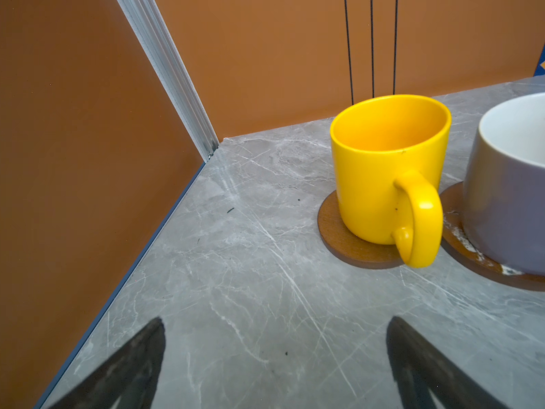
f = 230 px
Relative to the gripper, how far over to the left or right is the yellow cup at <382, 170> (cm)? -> 7 cm right
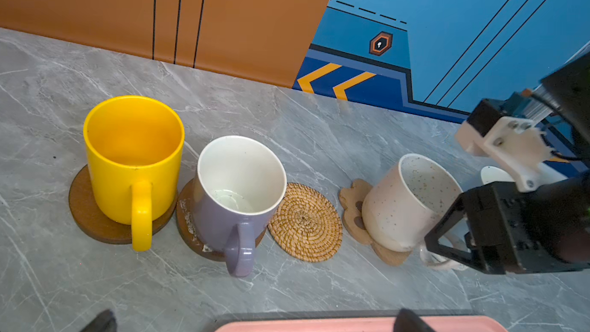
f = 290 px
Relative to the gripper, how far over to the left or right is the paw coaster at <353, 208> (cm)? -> 14 cm right
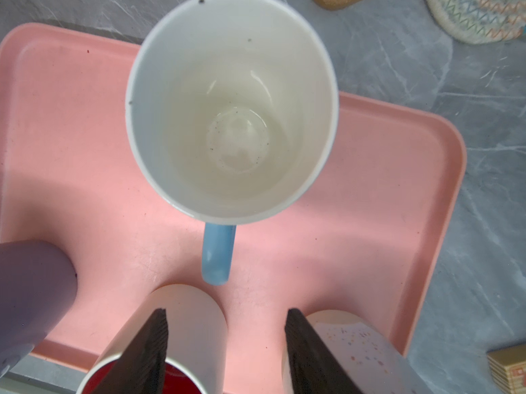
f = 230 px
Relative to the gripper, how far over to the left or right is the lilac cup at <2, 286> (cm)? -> 15 cm left
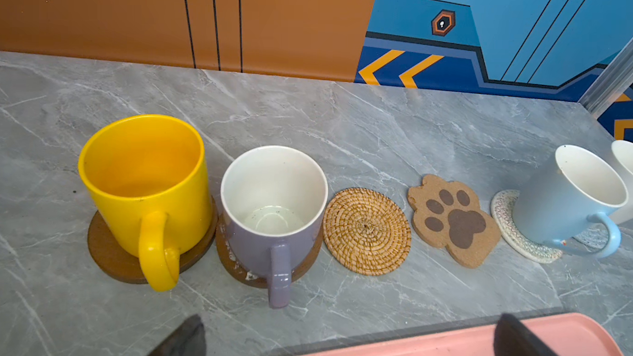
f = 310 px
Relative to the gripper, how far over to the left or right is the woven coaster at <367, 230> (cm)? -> 2 cm right
